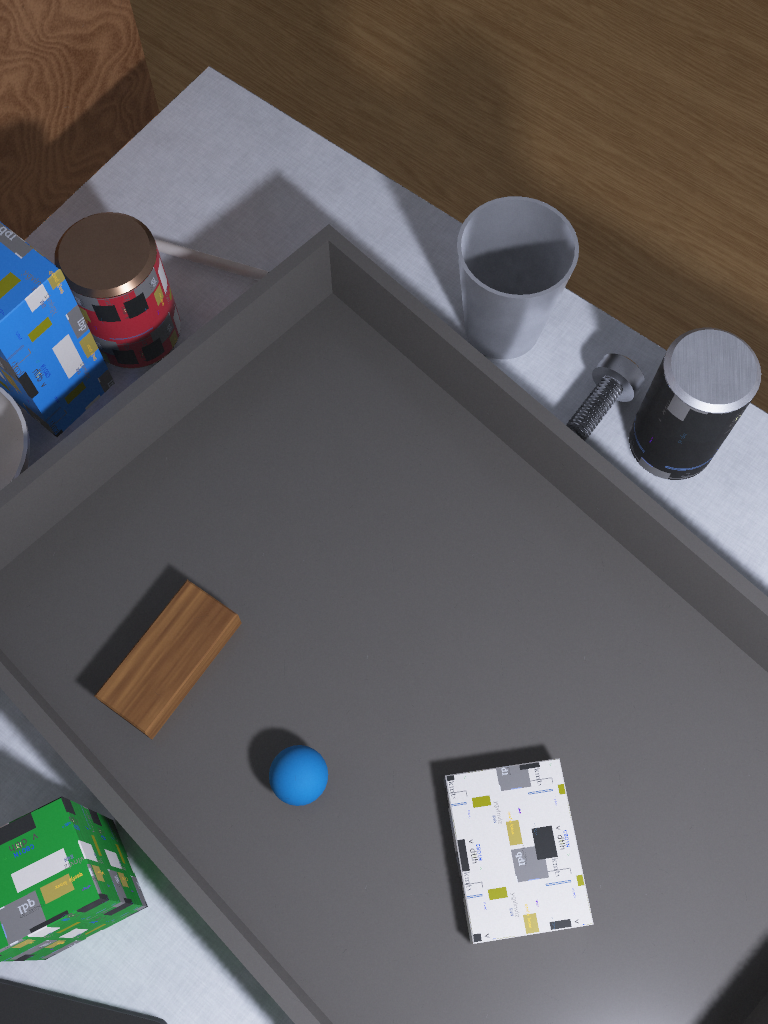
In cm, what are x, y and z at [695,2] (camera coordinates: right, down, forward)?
(52.9, -86.6, 184.7)

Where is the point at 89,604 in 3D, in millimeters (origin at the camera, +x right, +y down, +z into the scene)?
(-216, 68, 798)

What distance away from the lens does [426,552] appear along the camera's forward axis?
32.01 inches

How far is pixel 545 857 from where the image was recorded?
0.711 m

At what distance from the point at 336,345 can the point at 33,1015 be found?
0.525m

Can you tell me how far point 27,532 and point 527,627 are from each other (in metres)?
0.373

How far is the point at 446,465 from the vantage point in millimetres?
839

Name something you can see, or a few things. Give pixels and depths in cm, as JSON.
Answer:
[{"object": "ball", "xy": [298, 775], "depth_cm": 71.4}, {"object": "block", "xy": [169, 659], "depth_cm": 75.7}]

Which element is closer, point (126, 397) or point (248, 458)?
point (126, 397)

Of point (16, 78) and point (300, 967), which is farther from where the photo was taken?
point (16, 78)

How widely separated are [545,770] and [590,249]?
1.113 m

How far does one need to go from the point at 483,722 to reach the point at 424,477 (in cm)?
19.2

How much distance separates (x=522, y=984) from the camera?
0.703 metres

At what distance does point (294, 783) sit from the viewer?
2.339ft

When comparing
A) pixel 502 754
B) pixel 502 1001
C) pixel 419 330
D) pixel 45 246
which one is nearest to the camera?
pixel 502 1001

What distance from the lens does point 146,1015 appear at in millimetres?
693

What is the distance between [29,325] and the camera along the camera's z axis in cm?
73.3

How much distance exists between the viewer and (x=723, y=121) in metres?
1.753
